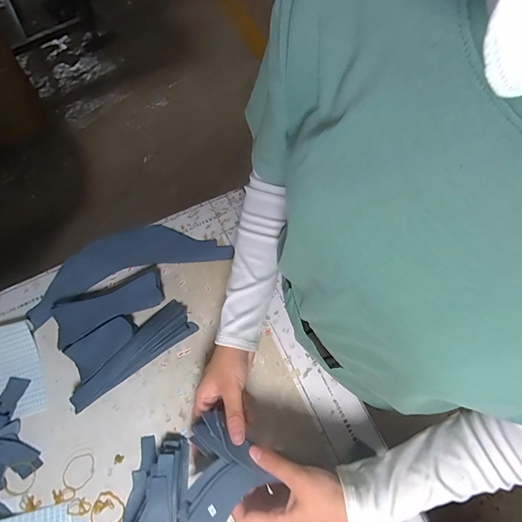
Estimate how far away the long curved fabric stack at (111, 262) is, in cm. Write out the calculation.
Edges: (28, 320), (231, 246)
Actual size ≈ 33.4 cm
Size in the image = √((231 - 28)² + (320 - 246)²) = 216 px
Focal length ≈ 340 px
Distance from the camera = focal length × actual size / size in the image = 340 × 33.4 / 216 = 52.6 cm
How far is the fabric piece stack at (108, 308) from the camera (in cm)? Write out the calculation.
Edges: (58, 328), (161, 279)
Actual size ≈ 16.6 cm
Size in the image = √((161 - 58)² + (328 - 279)²) = 114 px
Distance from the camera = focal length × actual size / size in the image = 340 × 16.6 / 114 = 49.5 cm
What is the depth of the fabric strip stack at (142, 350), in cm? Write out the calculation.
Edges: (70, 399), (187, 317)
Actual size ≈ 20.2 cm
Size in the image = √((187 - 70)² + (399 - 317)²) = 143 px
Distance from the camera = focal length × actual size / size in the image = 340 × 20.2 / 143 = 48.0 cm
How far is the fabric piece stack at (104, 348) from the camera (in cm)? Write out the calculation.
Edges: (75, 365), (137, 326)
Actual size ≈ 10.2 cm
Size in the image = √((137 - 75)² + (365 - 326)²) = 73 px
Distance from the camera = focal length × actual size / size in the image = 340 × 10.2 / 73 = 47.5 cm
